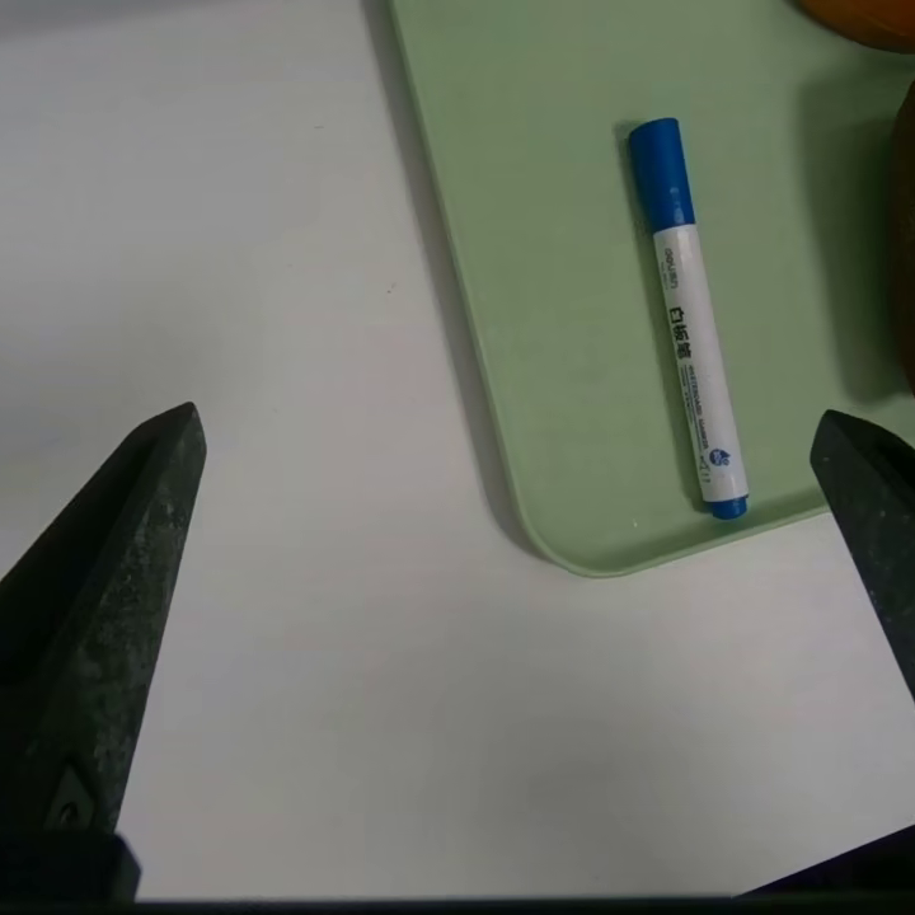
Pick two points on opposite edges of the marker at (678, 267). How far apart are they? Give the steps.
Actual span: about 14.4 cm
Opposite edges: (650, 120), (727, 518)
Apparent span = sqrt((727 - 650)^2 + (518 - 120)^2) = 405 px
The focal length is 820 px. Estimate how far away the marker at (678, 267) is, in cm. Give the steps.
Distance = focal length * actual span / apparent span = 820 * 14.4 / 405 = 29.2 cm
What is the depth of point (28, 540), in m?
0.266
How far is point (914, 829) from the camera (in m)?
0.346
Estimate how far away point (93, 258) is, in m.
0.268
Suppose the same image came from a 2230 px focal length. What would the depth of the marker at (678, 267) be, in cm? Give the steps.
Distance = focal length * actual span / apparent span = 2230 * 14.4 / 405 = 79.3 cm
